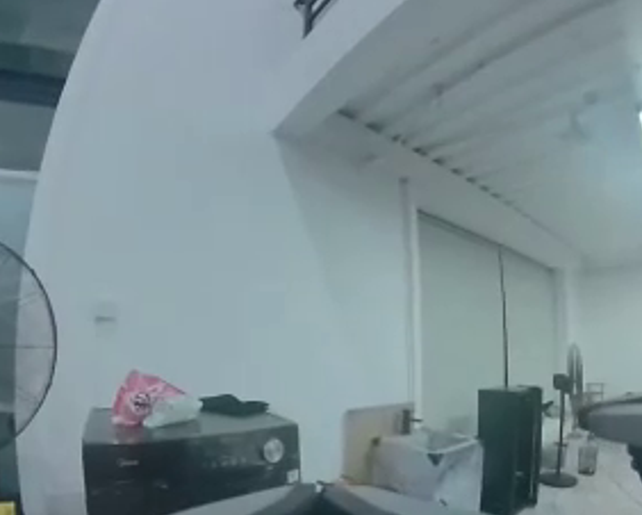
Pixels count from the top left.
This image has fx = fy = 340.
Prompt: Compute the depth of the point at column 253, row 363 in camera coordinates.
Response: About 171 centimeters

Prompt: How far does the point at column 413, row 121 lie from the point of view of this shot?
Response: About 242 centimeters

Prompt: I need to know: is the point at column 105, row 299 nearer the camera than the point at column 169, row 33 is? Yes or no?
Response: Yes

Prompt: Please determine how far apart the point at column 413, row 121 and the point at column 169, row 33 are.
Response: About 169 centimeters

